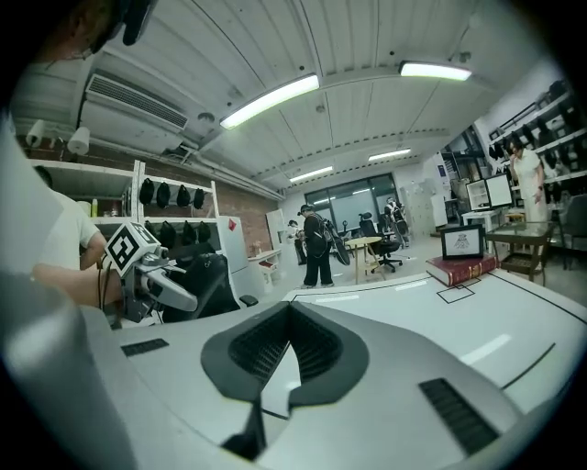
<question>At what distance from the camera does the spot at (393, 175) appear? Tell me briefly.</question>
<answer>I'd say 4.04 m.</answer>
<question>Along the viewing direction, how far away is the spot at (403, 199)? Tell me briefly.</question>
<answer>3.97 m.</answer>
<question>How far from the camera would you say the spot at (272, 187) is? Tell me briefly.</question>
<answer>About 4.51 m.</answer>
